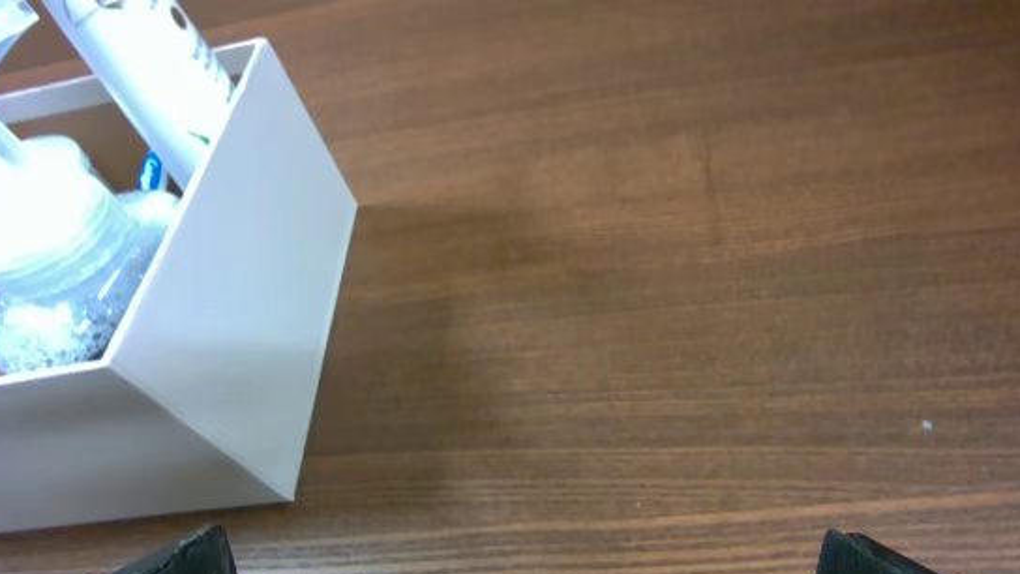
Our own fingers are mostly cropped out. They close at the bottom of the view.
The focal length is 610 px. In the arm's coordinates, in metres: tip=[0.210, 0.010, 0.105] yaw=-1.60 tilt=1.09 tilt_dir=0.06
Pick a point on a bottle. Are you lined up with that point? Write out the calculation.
Bottle: pixel (137, 40)
Where the gripper would land if lowered vertically: below the picture
Gap right in the picture ≈ -0.148 m
Gap up in the picture ≈ 0.187 m
Picture right, in the arm's axes = (cos(yaw), sin(yaw)) = (cos(-1.60), sin(-1.60)) = (-0.029, -1.000)
Picture up, in the arm's axes = (-sin(yaw), cos(yaw)) = (1.000, -0.029)
Move = gap right × picture right + gap up × picture up = -0.148 × (-0.029, -1.000) + 0.187 × (1.000, -0.029) = (0.191, 0.143) m
Target = tip + move = (0.210, 0.010) + (0.191, 0.143) = (0.401, 0.153) m
Distance to move = √(0.191² + 0.143²) = 0.239 m
Lined up (within 0.02 m)? 0.239 ≥ 0.02, so no
